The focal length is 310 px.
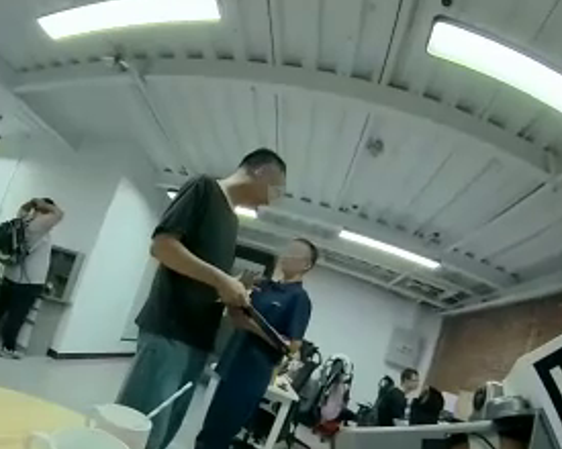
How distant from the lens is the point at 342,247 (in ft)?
16.561

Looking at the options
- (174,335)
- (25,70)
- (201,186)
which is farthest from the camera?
(25,70)

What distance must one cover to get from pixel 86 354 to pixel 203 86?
3.535m

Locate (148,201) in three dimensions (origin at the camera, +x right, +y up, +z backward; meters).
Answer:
(-1.947, 0.437, -4.503)

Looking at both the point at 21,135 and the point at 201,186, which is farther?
the point at 21,135

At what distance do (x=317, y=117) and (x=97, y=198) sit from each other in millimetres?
2738

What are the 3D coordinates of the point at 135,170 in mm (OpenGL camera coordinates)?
(-1908, 836, -4061)

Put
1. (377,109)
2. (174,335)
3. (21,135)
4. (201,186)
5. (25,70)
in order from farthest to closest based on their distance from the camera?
1. (21,135)
2. (25,70)
3. (377,109)
4. (201,186)
5. (174,335)

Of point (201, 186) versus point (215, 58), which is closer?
point (201, 186)

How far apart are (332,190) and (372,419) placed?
110.70 inches

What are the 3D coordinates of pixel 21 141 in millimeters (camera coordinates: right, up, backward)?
(-3898, 1668, -3979)

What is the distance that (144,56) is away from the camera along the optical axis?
2.580m

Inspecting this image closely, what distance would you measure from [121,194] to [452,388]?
18.012 ft

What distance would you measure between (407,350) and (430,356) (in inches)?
17.68

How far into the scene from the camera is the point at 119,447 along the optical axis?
0.865 ft

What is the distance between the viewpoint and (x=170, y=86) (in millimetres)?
2959

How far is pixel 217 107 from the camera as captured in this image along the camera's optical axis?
3.152 m

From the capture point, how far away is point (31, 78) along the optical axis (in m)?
2.679

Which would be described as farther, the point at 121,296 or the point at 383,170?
the point at 121,296

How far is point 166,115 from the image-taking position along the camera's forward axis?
3.411 m

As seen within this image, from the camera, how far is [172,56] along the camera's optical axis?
256.7 cm

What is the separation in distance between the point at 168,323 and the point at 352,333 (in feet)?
15.588

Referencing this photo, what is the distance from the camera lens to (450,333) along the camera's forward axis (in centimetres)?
519.1
